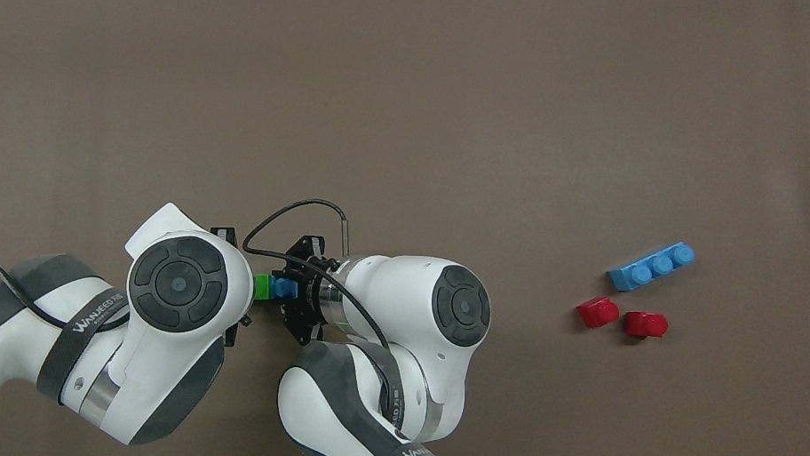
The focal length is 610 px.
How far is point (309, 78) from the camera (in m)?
0.885
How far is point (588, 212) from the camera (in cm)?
85.7
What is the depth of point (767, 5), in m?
0.891
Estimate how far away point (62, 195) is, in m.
0.857
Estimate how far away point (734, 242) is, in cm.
85.2
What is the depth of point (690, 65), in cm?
88.6
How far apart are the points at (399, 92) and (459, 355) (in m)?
0.471
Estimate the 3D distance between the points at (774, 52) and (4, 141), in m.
1.121
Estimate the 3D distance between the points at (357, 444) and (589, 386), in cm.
50.7
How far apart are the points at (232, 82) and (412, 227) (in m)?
0.335
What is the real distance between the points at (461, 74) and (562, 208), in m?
0.241
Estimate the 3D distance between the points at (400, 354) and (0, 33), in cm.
75.3
